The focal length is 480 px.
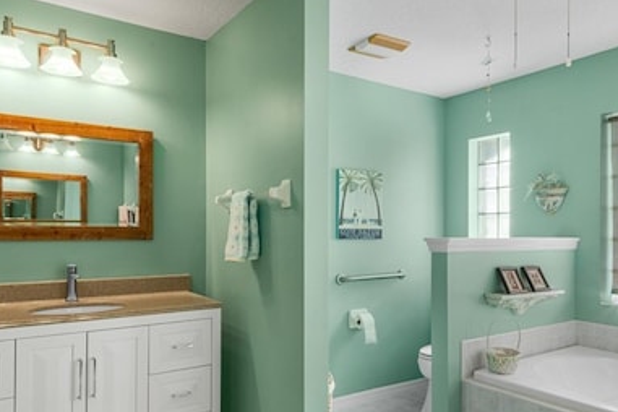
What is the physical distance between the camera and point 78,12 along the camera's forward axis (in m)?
2.87

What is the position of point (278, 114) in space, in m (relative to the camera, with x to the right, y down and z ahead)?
(-0.14, -0.44, 2.41)

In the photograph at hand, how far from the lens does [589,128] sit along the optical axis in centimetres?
325

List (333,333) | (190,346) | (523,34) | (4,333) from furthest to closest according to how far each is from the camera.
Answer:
(333,333) > (523,34) > (190,346) > (4,333)

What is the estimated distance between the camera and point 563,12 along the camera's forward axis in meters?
2.67

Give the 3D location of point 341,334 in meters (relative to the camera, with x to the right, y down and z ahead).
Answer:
(0.26, 0.99, 3.63)

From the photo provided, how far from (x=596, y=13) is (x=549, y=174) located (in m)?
1.19

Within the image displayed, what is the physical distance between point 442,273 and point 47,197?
7.22ft

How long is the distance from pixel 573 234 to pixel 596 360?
2.98ft

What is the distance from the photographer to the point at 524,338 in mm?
2915

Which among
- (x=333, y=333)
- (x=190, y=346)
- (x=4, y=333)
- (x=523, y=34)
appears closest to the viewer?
(x=4, y=333)

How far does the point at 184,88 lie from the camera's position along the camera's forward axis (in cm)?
316

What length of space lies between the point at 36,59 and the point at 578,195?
3.46 meters

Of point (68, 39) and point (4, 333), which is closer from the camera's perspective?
point (4, 333)

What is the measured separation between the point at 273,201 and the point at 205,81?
1198 millimetres

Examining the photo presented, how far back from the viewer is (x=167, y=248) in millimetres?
3051

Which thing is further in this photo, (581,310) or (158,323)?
(581,310)

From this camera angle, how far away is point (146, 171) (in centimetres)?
298

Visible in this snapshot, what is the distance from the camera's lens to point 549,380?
2643 millimetres

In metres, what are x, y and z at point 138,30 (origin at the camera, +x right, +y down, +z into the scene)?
(-0.99, -1.03, 3.04)

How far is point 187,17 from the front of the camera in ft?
9.57

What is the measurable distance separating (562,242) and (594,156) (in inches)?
25.0
